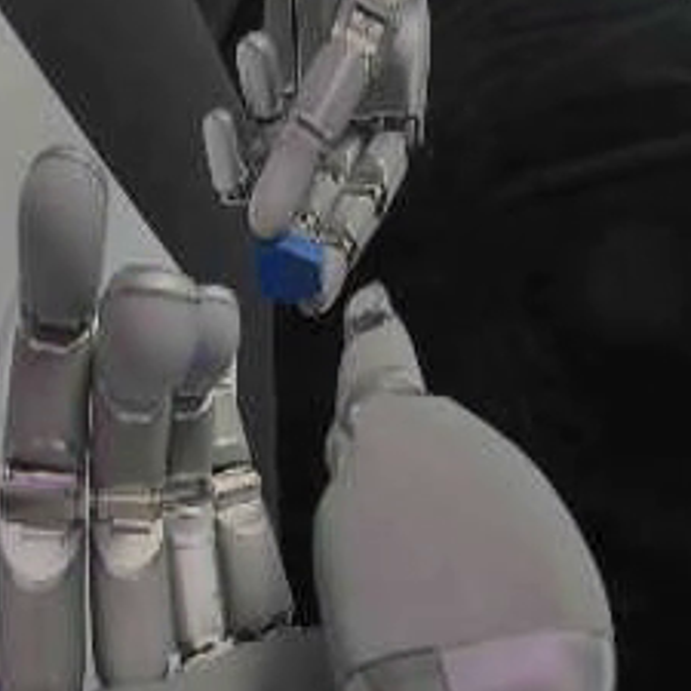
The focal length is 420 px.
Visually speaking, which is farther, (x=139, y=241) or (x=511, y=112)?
(x=511, y=112)

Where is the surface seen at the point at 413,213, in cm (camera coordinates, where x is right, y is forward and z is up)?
(16.4, 99.3, 25.4)

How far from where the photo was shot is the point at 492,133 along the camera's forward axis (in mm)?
1044

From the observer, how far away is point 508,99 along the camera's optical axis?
3.568 feet

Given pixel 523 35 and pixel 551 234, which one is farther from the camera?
pixel 523 35

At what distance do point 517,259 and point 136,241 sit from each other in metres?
0.786

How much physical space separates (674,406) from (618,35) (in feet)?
3.580

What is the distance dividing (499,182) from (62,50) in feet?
3.082

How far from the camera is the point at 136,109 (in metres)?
0.327

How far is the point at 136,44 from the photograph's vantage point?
13.50 inches

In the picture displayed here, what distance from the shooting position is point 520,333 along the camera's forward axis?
79.6cm

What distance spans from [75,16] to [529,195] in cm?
93.6

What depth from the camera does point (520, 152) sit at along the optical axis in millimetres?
993

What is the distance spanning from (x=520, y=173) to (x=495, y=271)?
0.846 ft

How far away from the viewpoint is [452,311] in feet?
2.806

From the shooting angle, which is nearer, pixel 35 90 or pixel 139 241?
pixel 35 90

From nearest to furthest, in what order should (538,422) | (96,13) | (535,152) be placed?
(96,13)
(538,422)
(535,152)

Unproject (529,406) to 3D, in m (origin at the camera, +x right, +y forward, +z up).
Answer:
(0.341, 0.733, -0.085)

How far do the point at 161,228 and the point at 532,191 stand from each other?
0.875 metres

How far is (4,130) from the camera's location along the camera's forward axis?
0.564 ft

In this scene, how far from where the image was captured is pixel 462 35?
128.0 centimetres

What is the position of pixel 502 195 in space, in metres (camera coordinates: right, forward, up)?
(0.374, 0.949, 0.289)

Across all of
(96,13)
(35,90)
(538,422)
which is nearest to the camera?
(35,90)
